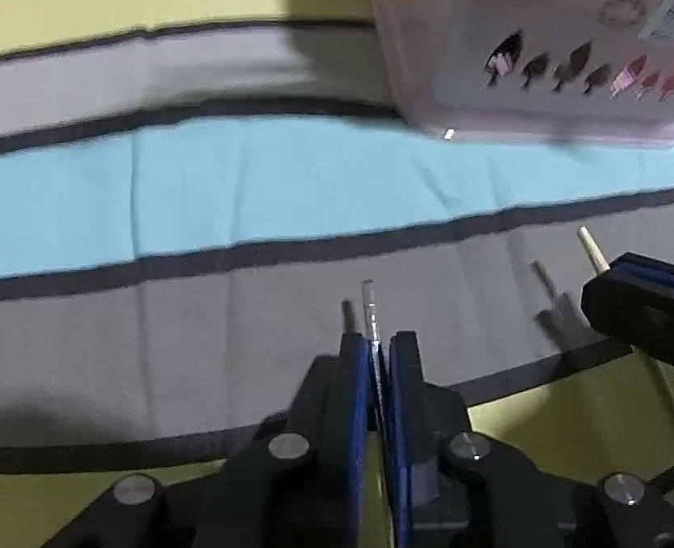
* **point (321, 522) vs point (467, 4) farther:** point (467, 4)
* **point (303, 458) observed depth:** 8.1 cm
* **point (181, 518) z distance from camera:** 7.0 cm
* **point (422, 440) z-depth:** 8.5 cm
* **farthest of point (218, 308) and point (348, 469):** point (218, 308)
